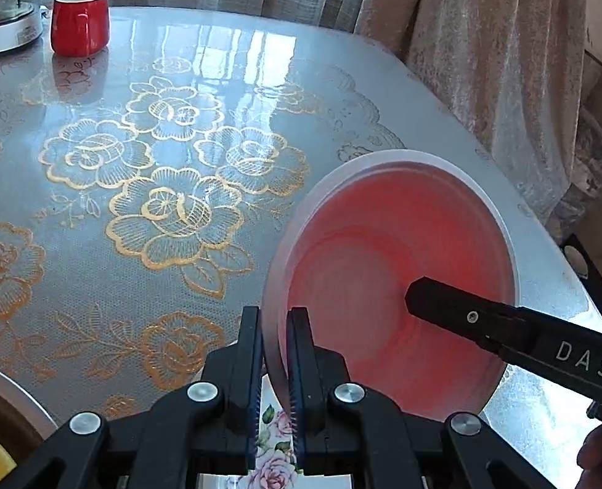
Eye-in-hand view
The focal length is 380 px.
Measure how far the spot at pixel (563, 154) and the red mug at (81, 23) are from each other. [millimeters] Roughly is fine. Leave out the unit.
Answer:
1518
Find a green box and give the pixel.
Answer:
green box not found
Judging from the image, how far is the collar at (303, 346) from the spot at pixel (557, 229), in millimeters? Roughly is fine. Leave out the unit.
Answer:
not in frame
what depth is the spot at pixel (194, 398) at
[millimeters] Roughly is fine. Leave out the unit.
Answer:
77
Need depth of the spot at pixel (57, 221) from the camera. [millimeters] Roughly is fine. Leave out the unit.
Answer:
252
